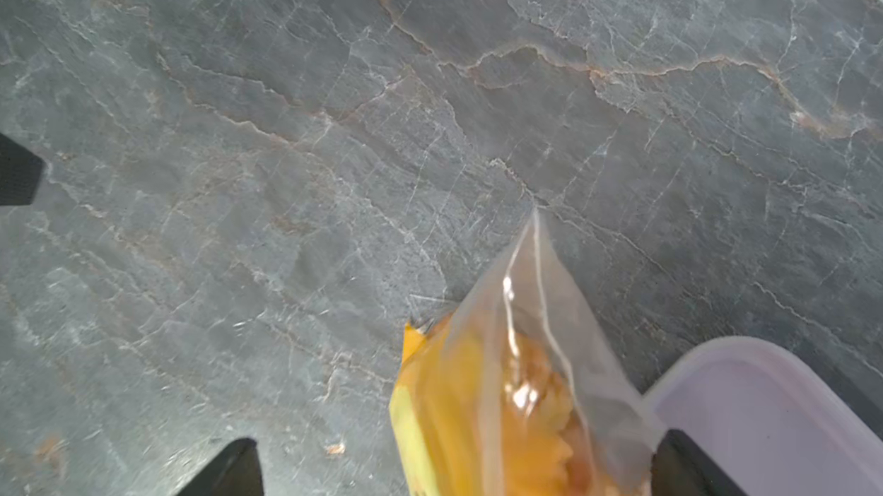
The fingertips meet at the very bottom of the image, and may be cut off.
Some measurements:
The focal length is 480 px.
> Could you work out how far sideways the hand must move to line up with the lilac tray @ <740, 394>? Round it. Don't use digits.
right twelve centimetres
> Find the depth of the lilac tray @ <740, 394>. Round it. Don't use digits.
twenty centimetres
